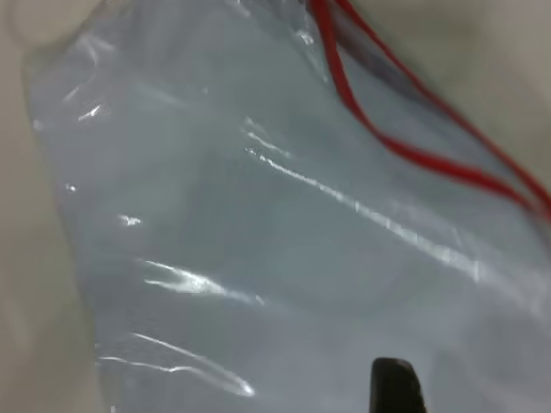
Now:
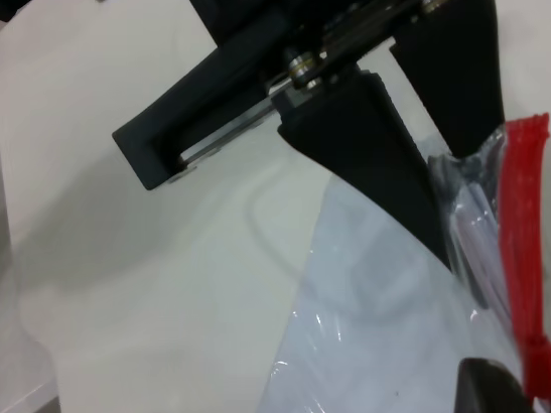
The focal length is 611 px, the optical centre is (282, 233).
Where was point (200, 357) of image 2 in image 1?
[25, 234]
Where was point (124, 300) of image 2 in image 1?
out of view
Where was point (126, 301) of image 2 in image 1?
out of view
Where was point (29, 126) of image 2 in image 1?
out of view
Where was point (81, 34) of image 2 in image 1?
out of view
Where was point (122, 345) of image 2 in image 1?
out of view
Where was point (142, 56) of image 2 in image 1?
out of view
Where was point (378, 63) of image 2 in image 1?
out of view
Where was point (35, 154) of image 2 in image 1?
out of view
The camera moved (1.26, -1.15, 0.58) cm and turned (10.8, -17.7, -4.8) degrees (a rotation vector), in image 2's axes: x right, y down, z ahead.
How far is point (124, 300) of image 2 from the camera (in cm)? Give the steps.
Match in image 1: out of view, so can't triangulate
Depth ≈ 40.4 cm
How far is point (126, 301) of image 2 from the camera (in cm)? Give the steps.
Match in image 1: out of view, so can't triangulate
Depth ≈ 40.2 cm
